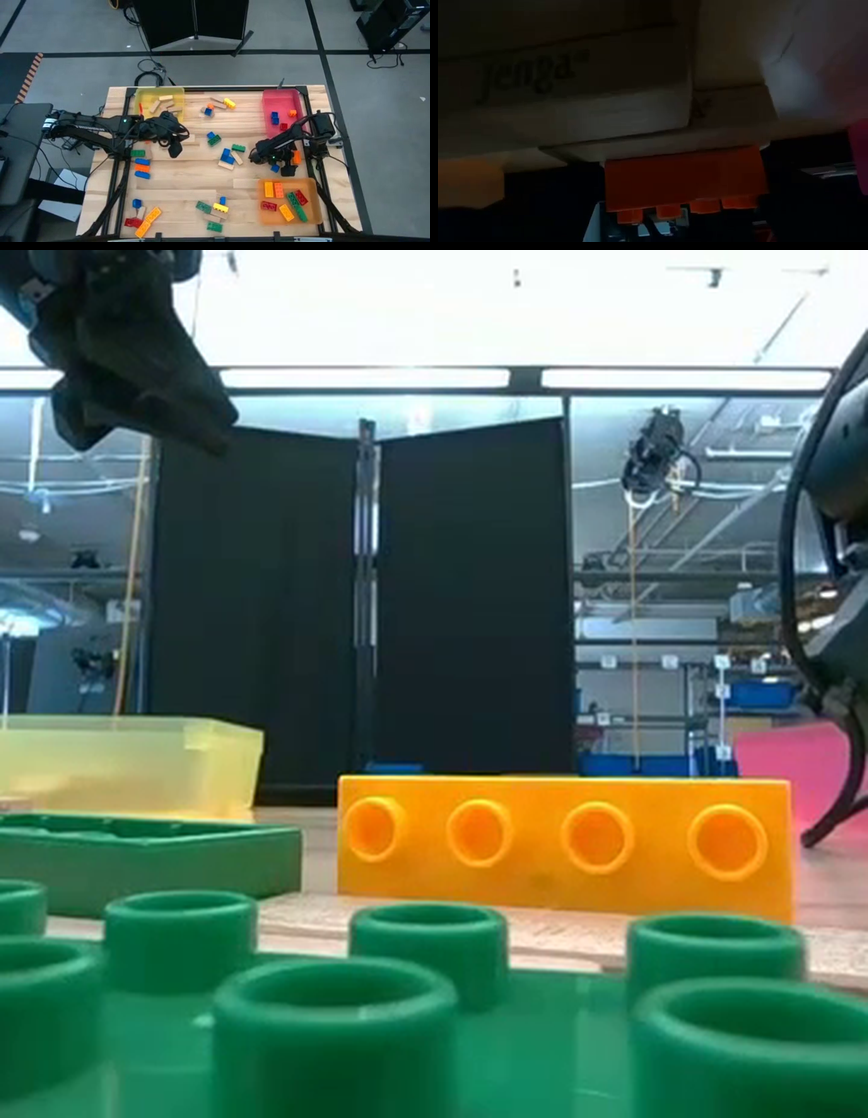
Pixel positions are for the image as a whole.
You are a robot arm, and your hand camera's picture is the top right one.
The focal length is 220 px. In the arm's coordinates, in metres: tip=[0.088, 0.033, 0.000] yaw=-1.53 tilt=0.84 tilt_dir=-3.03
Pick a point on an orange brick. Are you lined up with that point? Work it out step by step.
Orange brick: at (683, 178)
Where the gripper would land, going straight down: (673, 136)
Gap right in the picture ~ 0.000 m
Gap up in the picture ~ 0.017 m, after correcting for the viewing angle (in raw pixels, the point is below the landing spot)
Picture right, in the arm's axes = (cos(yaw), sin(yaw)) = (cos(-1.53), sin(-1.53)) = (0.041, -0.999)
Picture up, in the arm's axes = (-sin(yaw), cos(yaw)) = (0.999, 0.041)
Move = gap right * picture right + gap up * picture up = 0.000 * (0.041, -0.999) + 0.017 * (0.999, 0.041) = (0.017, 0.001) m
Goal = tip + move = (0.088, 0.033) + (0.017, 0.001) = (0.105, 0.034) m
Length of the move = sqrt(0.017**2 + 0.001**2) = 0.017 m
Lined up (within 0.02 m)? 0.017 < 0.02, so yes
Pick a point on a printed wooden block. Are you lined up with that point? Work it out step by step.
Printed wooden block: at (566, 74)
Where the gripper would land, going straight down: (673, 136)
Gap right in the picture ~ -0.028 m
Gap up in the picture ~ 0.071 m
Picture right, in the arm's axes = (cos(yaw), sin(yaw)) = (cos(-1.53), sin(-1.53)) = (0.041, -0.999)
Picture up, in the arm's axes = (-sin(yaw), cos(yaw)) = (0.999, 0.041)
Move = gap right * picture right + gap up * picture up = -0.028 * (0.041, -0.999) + 0.071 * (0.999, 0.041) = (0.070, 0.031) m
Goal = tip + move = (0.088, 0.033) + (0.070, 0.031) = (0.158, 0.064) m
Length of the move = sqrt(0.070**2 + 0.031**2) = 0.077 m
Lined up (within 0.02 m)? 0.077 >= 0.02, so no
